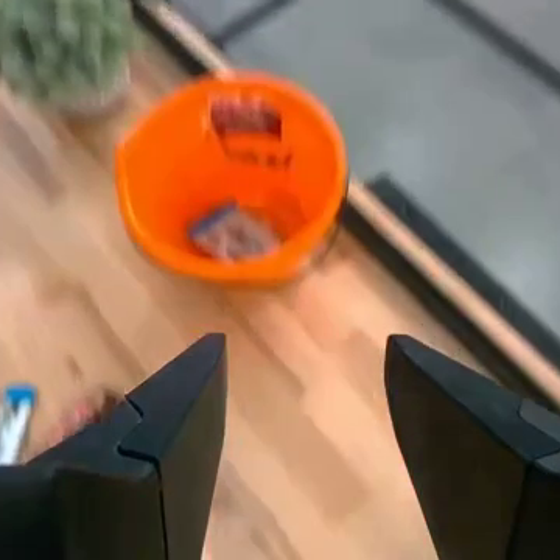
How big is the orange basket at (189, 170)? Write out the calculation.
Real size ≈ 16.6 cm
Opposite edges: (117, 178), (347, 178)
Apparent size = 347 - 117 = 230 px
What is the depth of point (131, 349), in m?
0.464
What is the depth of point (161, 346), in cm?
46.3
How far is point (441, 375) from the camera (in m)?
0.085
